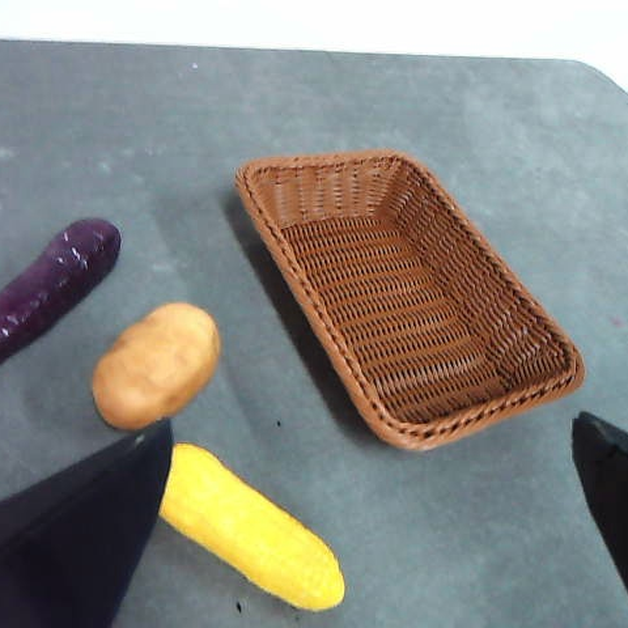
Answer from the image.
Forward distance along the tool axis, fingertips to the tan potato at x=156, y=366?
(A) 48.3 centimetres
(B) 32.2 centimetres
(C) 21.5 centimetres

C

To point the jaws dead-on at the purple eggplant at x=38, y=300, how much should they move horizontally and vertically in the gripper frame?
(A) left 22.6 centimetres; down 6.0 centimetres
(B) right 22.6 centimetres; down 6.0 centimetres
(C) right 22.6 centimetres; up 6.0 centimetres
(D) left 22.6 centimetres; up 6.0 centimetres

A

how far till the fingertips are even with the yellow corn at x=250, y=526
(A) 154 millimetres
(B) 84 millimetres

A

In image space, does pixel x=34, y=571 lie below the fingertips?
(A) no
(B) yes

B

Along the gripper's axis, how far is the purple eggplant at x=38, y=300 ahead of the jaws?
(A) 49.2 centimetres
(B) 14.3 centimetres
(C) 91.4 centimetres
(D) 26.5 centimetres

D

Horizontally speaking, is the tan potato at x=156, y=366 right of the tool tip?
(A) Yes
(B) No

B

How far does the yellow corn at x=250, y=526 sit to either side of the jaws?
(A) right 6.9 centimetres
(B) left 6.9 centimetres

B

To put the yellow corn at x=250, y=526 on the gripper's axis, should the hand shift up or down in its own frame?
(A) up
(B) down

B

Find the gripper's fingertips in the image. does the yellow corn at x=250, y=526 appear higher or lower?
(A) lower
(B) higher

A

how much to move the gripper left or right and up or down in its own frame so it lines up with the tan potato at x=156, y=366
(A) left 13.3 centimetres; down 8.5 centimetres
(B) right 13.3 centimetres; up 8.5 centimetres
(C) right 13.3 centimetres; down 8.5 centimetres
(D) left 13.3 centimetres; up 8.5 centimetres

A

